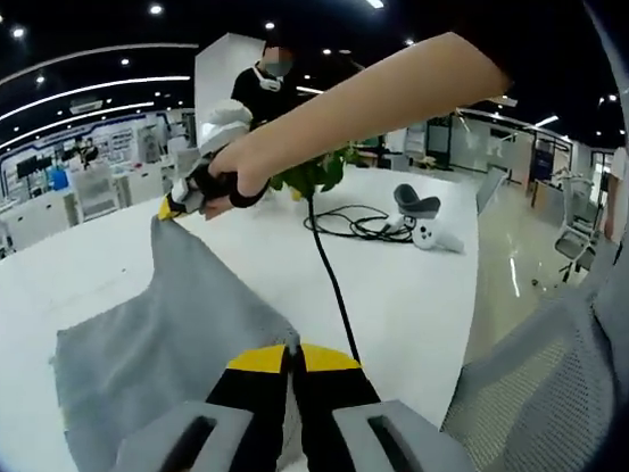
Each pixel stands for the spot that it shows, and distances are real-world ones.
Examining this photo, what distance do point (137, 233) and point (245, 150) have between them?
0.58 meters

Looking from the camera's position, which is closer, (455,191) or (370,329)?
(370,329)

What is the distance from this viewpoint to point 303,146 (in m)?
0.21

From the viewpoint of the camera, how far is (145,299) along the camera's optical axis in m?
0.31

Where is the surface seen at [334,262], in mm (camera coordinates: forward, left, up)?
(484, -41, -53)

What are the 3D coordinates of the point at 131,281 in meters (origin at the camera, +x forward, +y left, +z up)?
(0.373, 0.362, -0.091)

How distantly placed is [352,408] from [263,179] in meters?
0.23

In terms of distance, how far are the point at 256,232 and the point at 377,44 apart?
4.35 m

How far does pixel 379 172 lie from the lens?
153.8 centimetres

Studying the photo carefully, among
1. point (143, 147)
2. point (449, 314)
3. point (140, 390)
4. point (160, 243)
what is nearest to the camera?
point (140, 390)

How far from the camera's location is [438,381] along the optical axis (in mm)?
225

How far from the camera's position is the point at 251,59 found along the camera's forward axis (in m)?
2.71

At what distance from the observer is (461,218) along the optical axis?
76.0cm

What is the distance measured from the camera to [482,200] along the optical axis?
3.144 feet

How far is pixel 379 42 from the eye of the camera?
3041 mm

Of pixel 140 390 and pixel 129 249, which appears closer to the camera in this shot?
pixel 140 390

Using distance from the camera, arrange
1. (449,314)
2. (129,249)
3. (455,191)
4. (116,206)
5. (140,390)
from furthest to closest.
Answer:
(116,206) > (455,191) > (129,249) > (449,314) > (140,390)

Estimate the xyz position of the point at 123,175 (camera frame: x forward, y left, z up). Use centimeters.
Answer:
(192.7, 203.4, 65.1)

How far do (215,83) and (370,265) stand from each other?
11.732 feet

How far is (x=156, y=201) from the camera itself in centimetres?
87.4

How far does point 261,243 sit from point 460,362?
0.46m

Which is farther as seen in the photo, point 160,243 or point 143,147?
point 143,147

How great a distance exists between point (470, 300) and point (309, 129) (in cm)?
39.3
